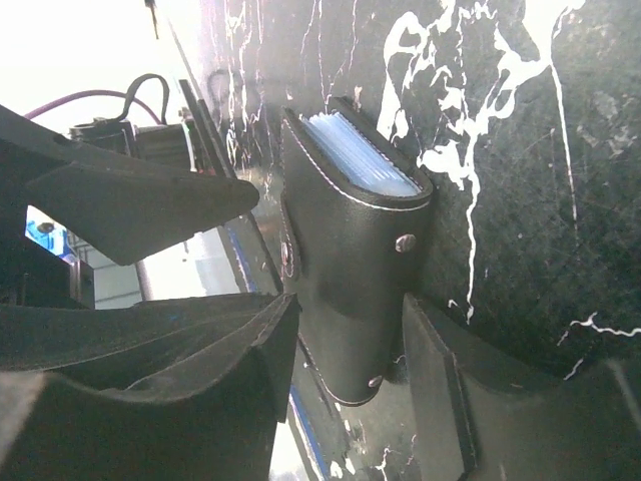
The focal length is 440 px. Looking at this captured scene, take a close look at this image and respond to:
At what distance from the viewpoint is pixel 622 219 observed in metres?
0.08

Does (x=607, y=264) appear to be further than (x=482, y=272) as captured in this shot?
No

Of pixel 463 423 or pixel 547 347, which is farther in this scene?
pixel 547 347

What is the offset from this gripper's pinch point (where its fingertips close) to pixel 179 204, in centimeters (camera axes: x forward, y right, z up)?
(4.9, -7.2, 3.6)

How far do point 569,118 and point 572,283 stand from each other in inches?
1.35

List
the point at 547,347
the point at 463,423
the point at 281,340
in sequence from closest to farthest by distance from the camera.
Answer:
the point at 463,423
the point at 547,347
the point at 281,340

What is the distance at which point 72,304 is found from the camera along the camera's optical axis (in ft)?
0.59

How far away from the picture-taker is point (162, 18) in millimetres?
605

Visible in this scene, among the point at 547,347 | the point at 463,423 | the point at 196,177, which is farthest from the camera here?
the point at 196,177

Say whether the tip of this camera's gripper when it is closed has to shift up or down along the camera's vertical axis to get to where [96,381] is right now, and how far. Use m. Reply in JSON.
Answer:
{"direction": "down", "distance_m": 0.022}

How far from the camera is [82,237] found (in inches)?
7.48

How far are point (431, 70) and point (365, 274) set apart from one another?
62 millimetres

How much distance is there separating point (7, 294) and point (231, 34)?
21.6 centimetres

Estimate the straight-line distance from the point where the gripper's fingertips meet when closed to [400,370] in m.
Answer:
0.04

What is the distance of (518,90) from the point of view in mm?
91

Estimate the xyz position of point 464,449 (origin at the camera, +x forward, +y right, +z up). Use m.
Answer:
(0.073, 0.025, -0.036)

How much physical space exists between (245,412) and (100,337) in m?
0.07

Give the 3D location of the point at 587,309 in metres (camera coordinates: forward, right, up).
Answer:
(0.086, 0.056, -0.014)

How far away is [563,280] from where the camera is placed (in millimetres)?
91

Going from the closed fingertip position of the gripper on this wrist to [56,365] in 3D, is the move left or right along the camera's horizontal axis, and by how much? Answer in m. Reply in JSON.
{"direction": "left", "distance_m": 0.081}

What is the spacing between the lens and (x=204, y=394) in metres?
0.06

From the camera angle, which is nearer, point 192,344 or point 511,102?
point 511,102

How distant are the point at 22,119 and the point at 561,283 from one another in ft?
0.62

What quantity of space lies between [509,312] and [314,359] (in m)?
0.10

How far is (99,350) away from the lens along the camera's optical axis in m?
0.13

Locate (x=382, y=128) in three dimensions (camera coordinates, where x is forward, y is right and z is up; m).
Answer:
(0.147, 0.021, 0.038)

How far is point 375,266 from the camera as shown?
0.13 meters
